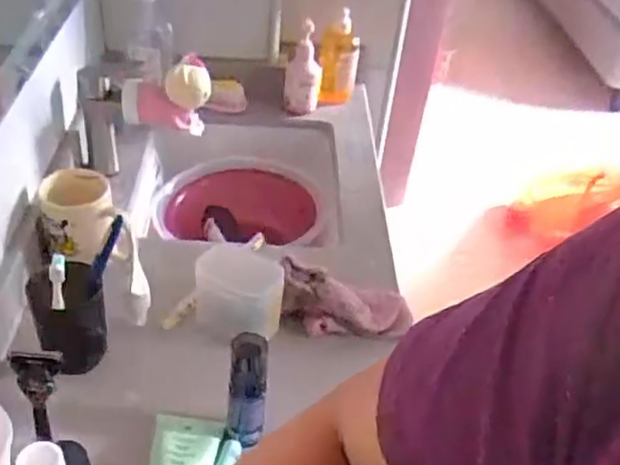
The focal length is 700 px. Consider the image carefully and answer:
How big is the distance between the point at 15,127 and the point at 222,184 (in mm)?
370

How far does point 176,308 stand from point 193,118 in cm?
30.0

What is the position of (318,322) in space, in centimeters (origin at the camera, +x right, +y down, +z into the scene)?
(0.8, 9.9, 76.8)

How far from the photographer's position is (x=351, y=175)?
4.292 ft

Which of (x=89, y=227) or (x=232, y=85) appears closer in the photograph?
(x=89, y=227)

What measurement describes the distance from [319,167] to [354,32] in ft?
0.782

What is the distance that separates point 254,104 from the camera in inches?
46.77

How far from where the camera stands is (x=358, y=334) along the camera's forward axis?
2.557 ft

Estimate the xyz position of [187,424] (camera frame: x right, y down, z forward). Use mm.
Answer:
(-117, 182, 647)

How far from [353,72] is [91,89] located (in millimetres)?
542

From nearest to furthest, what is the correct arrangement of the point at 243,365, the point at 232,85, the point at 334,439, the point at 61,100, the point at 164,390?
1. the point at 334,439
2. the point at 243,365
3. the point at 164,390
4. the point at 61,100
5. the point at 232,85

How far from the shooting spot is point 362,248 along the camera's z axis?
1.383 metres

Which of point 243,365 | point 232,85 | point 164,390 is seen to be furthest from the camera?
point 232,85

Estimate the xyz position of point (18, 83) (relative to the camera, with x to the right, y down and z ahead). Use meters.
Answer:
(-0.379, -0.193, 0.898)

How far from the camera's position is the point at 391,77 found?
1390 millimetres

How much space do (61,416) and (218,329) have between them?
0.193 meters

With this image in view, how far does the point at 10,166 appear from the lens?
0.883 meters

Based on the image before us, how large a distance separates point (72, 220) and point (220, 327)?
209 millimetres

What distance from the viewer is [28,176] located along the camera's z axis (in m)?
0.911

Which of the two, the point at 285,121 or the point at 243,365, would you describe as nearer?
the point at 243,365

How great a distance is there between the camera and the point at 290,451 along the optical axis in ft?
1.257

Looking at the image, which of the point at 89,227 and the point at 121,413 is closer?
the point at 121,413

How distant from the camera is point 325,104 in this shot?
1257 millimetres
